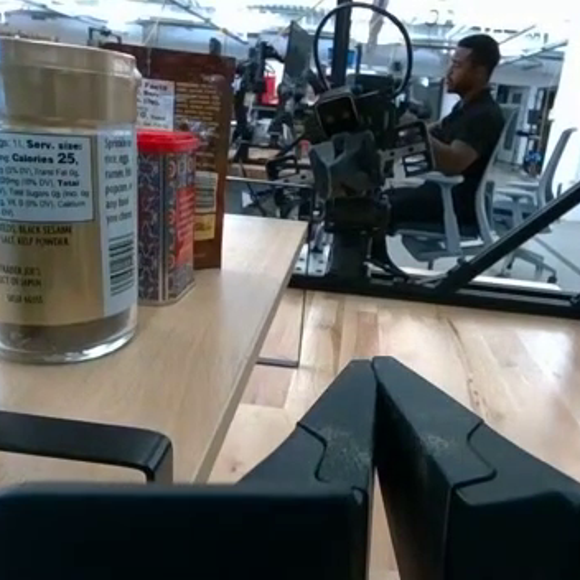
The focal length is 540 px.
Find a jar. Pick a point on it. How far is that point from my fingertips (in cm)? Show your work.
Where the fingertips would meet: at (374, 381), depth: about 11.0 cm
Jar: at (48, 112), depth: about 17.4 cm
Forward = object depth - fingertip depth = 17.4 - 11.0 = 6.4 cm
Right of the fingertips: about -10.1 cm
Down from the fingertips: about -7.7 cm
Straight-line distance = sqrt(forward^2 + right^2 + down^2) = sqrt(6.4^2 + (-10.1)^2 + (-7.7)^2) = 14.2 cm
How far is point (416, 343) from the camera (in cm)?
61.9
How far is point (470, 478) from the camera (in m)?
0.060
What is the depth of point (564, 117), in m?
4.364
